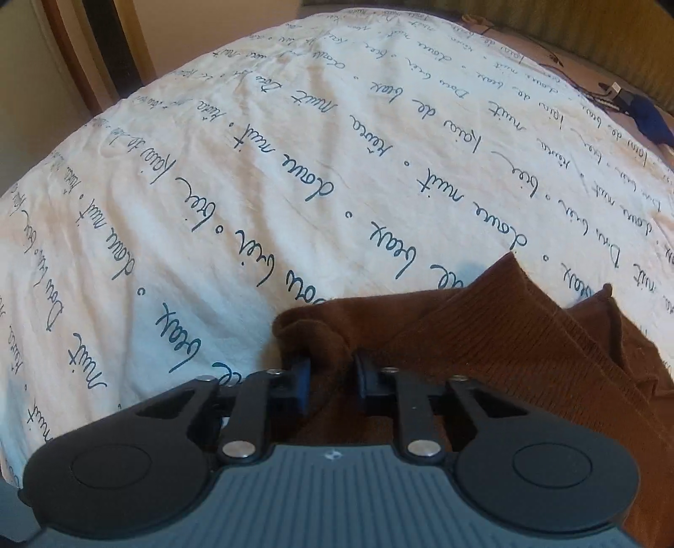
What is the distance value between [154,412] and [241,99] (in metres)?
0.257

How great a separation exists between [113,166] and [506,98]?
1.262 feet

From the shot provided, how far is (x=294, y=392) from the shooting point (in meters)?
0.089

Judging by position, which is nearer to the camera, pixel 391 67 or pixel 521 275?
pixel 521 275

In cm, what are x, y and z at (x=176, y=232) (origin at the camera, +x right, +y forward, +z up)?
(-10.0, 18.4, 3.3)

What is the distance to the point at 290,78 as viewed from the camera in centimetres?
24.7

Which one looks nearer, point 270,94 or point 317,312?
point 317,312

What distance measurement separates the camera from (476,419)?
6.3cm

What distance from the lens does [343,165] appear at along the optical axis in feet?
0.685

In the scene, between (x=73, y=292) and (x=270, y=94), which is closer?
(x=73, y=292)

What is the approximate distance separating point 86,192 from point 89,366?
5.79 inches

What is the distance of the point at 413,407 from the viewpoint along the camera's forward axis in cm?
7.2

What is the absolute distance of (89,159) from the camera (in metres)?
0.208

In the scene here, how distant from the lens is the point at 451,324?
0.476 ft

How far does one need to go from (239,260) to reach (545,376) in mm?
191

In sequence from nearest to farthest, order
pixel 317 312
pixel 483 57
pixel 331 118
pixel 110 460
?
pixel 110 460 < pixel 317 312 < pixel 331 118 < pixel 483 57

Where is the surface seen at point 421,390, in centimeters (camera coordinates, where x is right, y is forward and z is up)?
(2.5, 8.2, -3.0)

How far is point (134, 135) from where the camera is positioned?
21.9 centimetres

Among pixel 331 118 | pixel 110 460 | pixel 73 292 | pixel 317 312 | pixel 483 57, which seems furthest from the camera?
pixel 483 57

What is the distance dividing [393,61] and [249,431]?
0.342m

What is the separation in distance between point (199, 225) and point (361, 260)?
0.345 ft

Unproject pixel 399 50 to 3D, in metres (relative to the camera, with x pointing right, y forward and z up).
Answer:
(0.076, 0.276, 0.259)

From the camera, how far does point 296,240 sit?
18.4 centimetres
